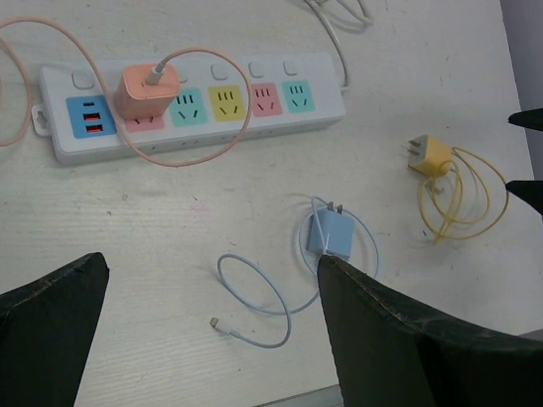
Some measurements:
The gripper is over the yellow plug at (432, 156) and must go to the white power strip. Which way across the image should it move, left or right?
left
Listing them right to left as the camera sees them, which should I name first, the white power strip or the yellow plug?
the yellow plug
If you scatter-plot the objects' pixel coordinates on matplotlib's default y-up axes without inverting them, which of the yellow plug or the white power strip is plotted higher?
the yellow plug
Which of the white power strip or the yellow plug survives longer if the picture is cropped downward from its top?
the yellow plug
